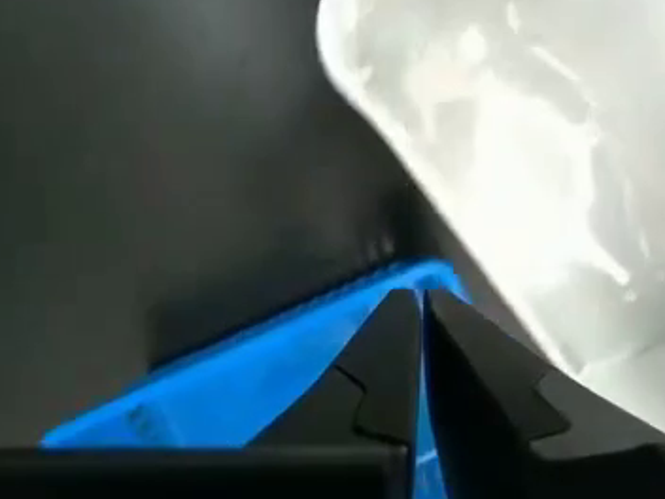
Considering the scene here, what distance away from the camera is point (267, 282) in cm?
25.8

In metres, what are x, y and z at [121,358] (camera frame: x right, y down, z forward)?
(-0.089, 0.046, 0.271)

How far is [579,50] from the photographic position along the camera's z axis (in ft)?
0.74

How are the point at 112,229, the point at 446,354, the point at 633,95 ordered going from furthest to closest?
the point at 112,229 > the point at 633,95 > the point at 446,354

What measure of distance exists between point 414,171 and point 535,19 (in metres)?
0.07

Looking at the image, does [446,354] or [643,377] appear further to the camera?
[643,377]

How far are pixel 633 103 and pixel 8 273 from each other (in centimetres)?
26.1

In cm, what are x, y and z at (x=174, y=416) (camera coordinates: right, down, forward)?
(-6.6, 7.0, 26.7)

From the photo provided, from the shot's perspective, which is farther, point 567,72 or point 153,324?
point 153,324

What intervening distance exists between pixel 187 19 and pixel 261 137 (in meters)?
0.05

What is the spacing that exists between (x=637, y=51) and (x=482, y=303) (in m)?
0.12

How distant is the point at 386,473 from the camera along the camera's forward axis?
0.120 ft

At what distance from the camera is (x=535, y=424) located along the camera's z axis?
61 mm

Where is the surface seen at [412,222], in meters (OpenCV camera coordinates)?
(0.033, -0.011, 0.247)

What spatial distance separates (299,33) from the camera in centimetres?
23.2

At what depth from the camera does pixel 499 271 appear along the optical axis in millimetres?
245

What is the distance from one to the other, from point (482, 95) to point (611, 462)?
0.686ft

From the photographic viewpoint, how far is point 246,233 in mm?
253

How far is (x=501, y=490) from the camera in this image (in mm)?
64

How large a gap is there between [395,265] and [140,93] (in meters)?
0.12

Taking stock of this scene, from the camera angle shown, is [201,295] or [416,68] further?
[201,295]

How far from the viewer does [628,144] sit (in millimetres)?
231

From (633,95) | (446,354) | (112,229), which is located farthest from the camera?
(112,229)
